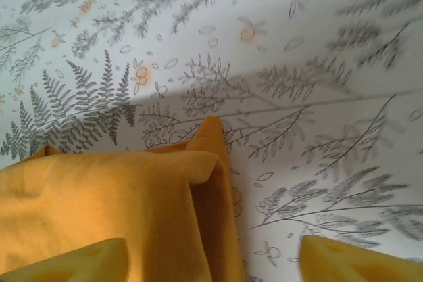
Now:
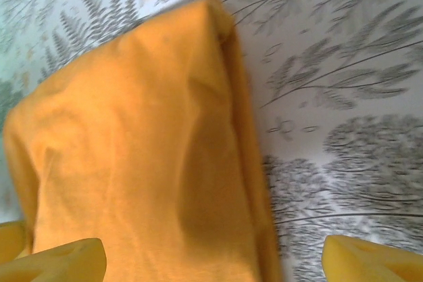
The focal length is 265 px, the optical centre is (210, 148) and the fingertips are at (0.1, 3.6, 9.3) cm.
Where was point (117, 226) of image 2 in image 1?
out of view
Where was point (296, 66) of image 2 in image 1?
[285, 198]
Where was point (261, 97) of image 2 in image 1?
[251, 218]
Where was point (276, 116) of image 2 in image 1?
[264, 240]
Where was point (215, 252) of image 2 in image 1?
out of view
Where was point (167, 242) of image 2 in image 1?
out of view
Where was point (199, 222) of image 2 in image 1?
out of view
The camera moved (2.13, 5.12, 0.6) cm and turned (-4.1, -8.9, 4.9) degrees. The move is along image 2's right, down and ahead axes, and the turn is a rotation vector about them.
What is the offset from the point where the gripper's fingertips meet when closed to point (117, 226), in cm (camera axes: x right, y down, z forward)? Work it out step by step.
Same point in image 1: out of view, so can't triangulate
Depth by eye ≈ 13.9 cm
Right of the camera = (x − centre x) × depth ÷ focal length = (117 − 210) × 13.9 ÷ 265 = -4.9 cm
Down from the camera = (y − centre y) × depth ÷ focal length = (226 − 148) × 13.9 ÷ 265 = 4.1 cm
From the fingertips = (right, down, depth) − fingertips = (-4.9, 4.1, 13.9) − (0.1, 3.6, 9.3) = (-5.0, 0.5, 4.6) cm
Would the fingertips close on that exact spot? no
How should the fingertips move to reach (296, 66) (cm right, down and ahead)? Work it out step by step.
Same point in image 1: (285, 198)
Lens distortion: small
Corrected for the turn = (285, 198) rotated by (4.1, 8.9, -4.9) degrees = (334, 172)
Shift in y = 172 − 66 = 106 px
Pixels from centre = 172 − 148 = 24 px
Depth = (focal length × move down − pixels from centre × move ahead) ÷ shift = (265 × 5.12 − 24 × 0.6) ÷ 106 = (1356.8 − 14.4) ÷ 106 = 1342.4 ÷ 106 = 12.7 cm
Right of the camera = (x − centre x) × depth ÷ focal length = (296 − 210) × 12.7 ÷ 265 = 4.1 cm
Down from the camera = (y − centre y) × depth ÷ focal length = (66 − 148) × 12.7 ÷ 265 = -3.9 cm
From the fingertips = (right, down, depth) − fingertips = (4.1, -3.9, 12.7) − (0.1, 3.6, 9.3) = (4.0, -7.5, 3.4) cm
Would the fingertips close on that exact spot? no
